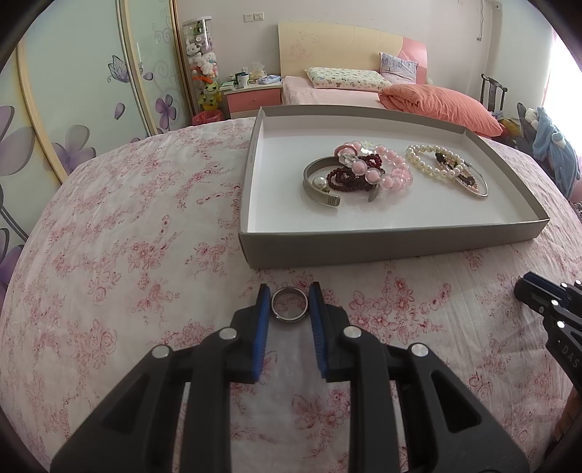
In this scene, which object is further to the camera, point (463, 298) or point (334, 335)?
point (463, 298)

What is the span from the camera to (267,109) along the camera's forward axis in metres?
0.243

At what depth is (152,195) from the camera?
7.73 inches

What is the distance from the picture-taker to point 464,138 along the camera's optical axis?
251mm

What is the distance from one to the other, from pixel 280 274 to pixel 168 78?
1.931m

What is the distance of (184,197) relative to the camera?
0.624 feet

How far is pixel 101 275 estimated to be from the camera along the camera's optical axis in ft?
0.447

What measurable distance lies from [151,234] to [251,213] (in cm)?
9.4

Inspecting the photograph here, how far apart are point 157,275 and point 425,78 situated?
261.7 centimetres

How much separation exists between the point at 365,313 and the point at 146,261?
159 mm

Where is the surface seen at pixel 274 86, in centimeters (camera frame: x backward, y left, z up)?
(-147.0, 12.3, 118.9)

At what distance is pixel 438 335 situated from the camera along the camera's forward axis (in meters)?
0.106

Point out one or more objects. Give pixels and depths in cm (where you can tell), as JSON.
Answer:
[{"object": "pink nightstand", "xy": [253, 100], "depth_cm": 154.6}, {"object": "floral wardrobe", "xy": [73, 91]}, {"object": "silver cuff", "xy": [312, 189], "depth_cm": 17.3}, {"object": "thin silver bangle", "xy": [485, 194]}, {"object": "orange duvet", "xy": [437, 102], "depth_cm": 80.9}, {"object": "grey tray", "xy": [382, 242], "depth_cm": 12.0}]

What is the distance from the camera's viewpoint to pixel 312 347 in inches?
4.30

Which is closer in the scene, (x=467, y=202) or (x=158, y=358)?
(x=158, y=358)

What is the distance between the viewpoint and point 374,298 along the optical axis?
0.125 meters

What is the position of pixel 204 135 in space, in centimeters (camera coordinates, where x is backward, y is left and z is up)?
(-27.5, 12.1, 14.3)

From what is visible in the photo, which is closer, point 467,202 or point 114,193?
point 467,202
